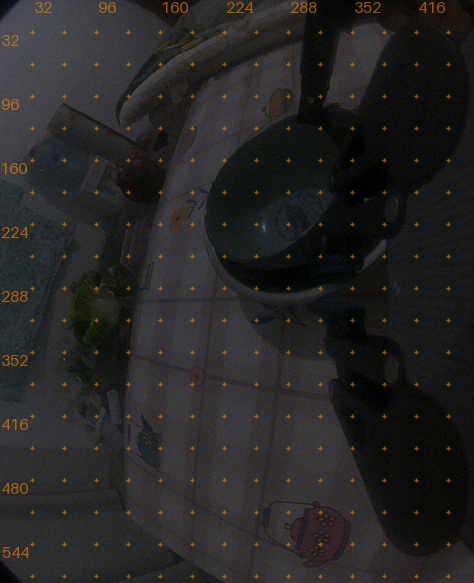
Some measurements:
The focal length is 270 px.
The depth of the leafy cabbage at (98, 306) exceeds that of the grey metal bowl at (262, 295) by 10.4 in.
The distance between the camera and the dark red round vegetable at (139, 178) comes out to 18.6 in.
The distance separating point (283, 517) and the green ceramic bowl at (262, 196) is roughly 10.6 in.
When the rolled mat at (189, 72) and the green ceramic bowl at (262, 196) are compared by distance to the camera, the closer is the green ceramic bowl.
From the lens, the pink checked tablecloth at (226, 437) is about 8.5 in away.
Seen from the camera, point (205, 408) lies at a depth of 9.3 in.
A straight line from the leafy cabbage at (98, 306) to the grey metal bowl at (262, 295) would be 15.0 in long.
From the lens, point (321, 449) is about 6.5 in away.
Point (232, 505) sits 7.5 in from the camera.
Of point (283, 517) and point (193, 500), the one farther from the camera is point (193, 500).
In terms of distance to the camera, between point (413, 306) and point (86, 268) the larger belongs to point (86, 268).
